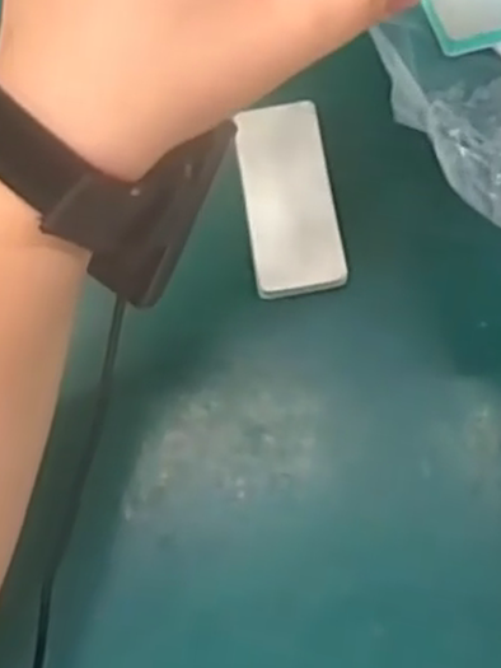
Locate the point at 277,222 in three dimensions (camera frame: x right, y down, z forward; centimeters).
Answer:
(1.3, -5.2, 44.0)

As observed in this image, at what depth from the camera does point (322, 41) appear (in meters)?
0.280

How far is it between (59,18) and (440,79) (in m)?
0.227

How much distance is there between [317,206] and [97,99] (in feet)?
0.618

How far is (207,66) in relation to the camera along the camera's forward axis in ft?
0.889

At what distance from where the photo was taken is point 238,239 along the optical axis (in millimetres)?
438

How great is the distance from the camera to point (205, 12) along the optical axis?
10.41 inches

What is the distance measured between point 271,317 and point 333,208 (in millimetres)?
58

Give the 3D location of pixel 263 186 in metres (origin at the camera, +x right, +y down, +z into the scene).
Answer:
(0.006, -0.069, 0.441)

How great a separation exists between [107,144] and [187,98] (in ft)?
0.088

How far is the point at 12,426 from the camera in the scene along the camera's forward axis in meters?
0.332

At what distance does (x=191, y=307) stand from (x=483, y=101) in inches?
6.60

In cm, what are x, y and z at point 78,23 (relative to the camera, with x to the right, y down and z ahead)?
(-4.9, -8.8, 26.6)

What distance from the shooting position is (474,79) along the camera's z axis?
44.6 cm

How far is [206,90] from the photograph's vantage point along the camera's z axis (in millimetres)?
275

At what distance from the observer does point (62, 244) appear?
28.9 cm

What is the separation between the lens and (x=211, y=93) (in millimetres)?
276
